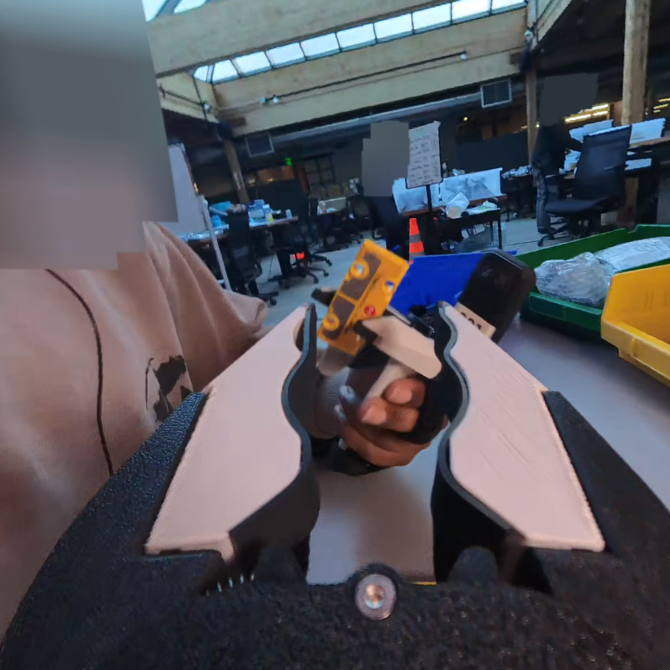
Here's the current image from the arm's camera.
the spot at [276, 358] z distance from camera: 106 millimeters
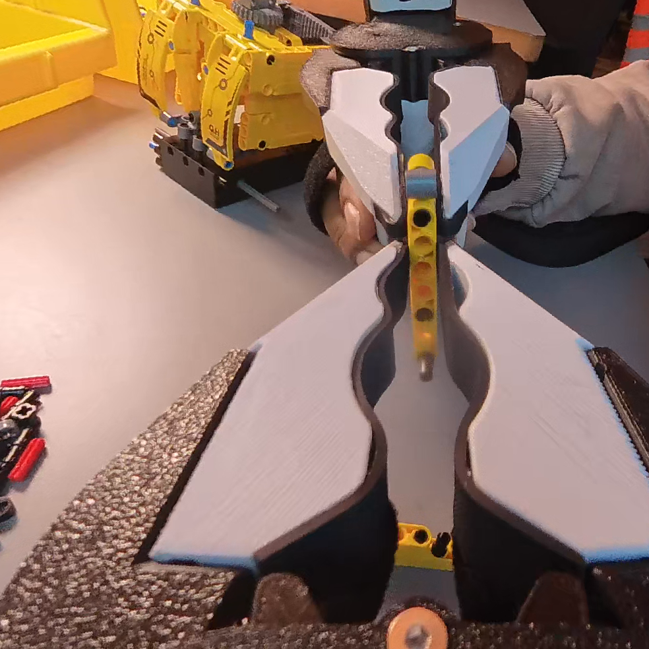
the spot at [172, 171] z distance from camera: 375 millimeters
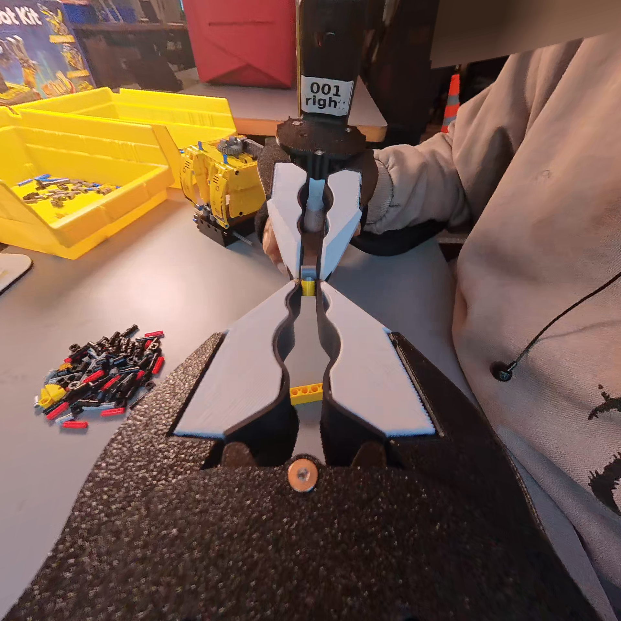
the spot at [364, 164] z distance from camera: 205 millimeters
